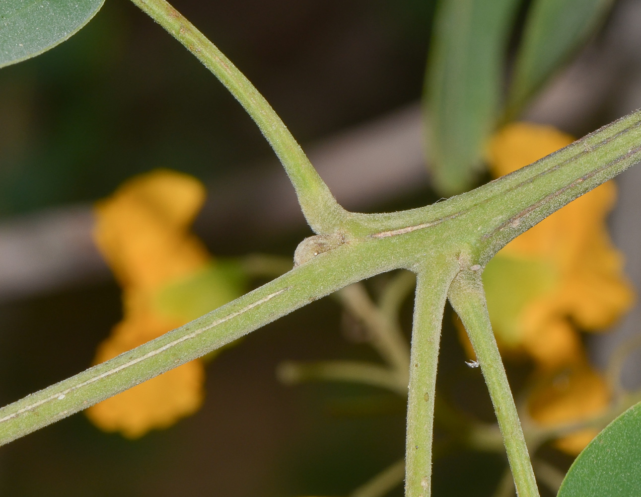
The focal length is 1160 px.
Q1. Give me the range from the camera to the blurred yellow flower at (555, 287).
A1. 8.5 centimetres

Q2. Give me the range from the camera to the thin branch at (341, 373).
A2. 7.9 centimetres

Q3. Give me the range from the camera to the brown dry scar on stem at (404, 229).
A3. 5.7 centimetres

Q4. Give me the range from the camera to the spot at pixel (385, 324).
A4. 7.8 centimetres

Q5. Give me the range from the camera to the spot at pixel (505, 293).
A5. 8.3 centimetres

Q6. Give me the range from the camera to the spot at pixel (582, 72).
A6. 10.2 centimetres

